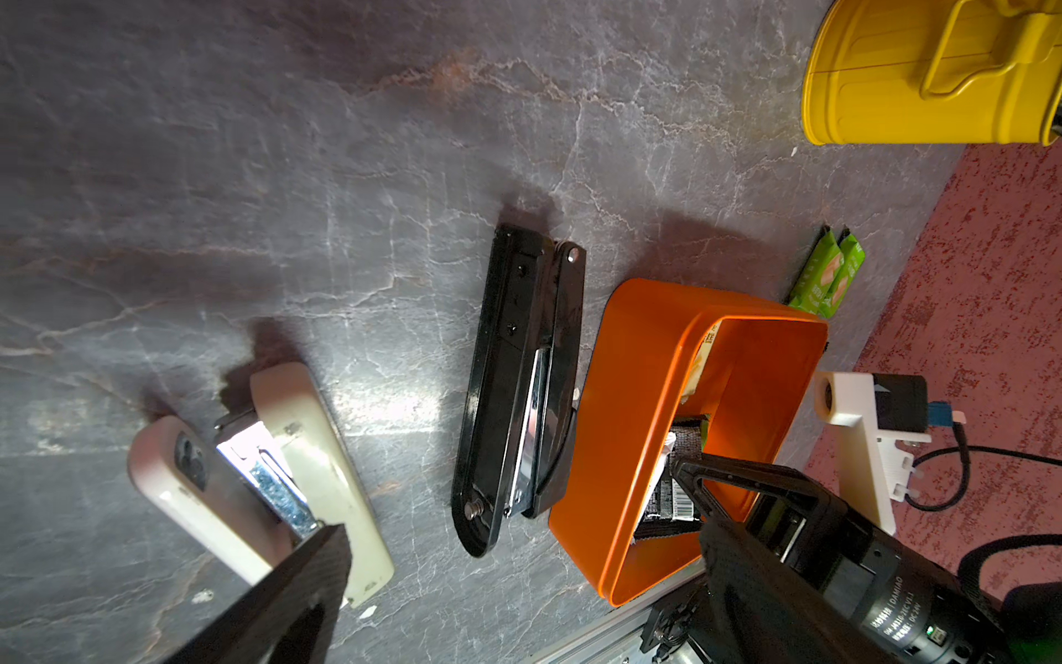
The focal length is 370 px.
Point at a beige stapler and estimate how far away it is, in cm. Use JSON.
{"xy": [287, 460], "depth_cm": 12.0}
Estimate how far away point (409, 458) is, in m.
0.181
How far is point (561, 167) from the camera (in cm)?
17.4
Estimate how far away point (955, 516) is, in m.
0.541
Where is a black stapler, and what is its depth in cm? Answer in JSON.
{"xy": [523, 391], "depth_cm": 17.0}
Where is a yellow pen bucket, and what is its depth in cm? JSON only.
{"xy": [919, 74], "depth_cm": 20.9}
